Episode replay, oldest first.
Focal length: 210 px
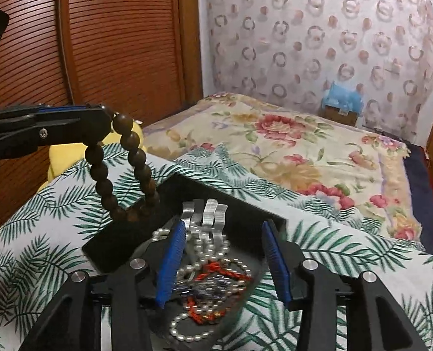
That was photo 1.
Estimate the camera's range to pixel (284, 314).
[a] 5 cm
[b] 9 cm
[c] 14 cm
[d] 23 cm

[c]

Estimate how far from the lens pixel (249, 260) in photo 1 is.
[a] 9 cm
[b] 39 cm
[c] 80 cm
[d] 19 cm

[d]

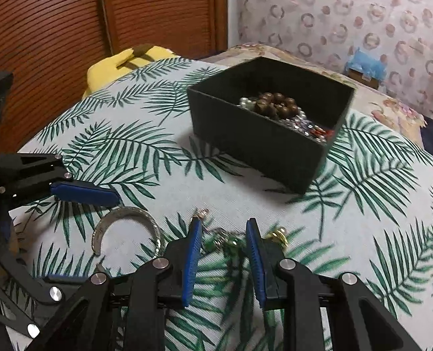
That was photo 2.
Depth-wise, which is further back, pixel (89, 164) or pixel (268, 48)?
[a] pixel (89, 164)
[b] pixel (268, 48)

[b]

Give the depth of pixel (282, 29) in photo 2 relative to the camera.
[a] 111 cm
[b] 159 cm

[b]

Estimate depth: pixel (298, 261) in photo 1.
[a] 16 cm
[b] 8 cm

[b]

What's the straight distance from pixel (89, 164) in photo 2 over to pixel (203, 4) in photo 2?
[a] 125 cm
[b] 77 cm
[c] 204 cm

[a]

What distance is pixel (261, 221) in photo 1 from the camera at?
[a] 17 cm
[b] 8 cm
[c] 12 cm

[a]

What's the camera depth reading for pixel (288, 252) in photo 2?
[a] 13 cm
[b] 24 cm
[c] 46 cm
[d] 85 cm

[a]

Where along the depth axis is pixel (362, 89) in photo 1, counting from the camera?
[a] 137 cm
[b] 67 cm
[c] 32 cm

[a]

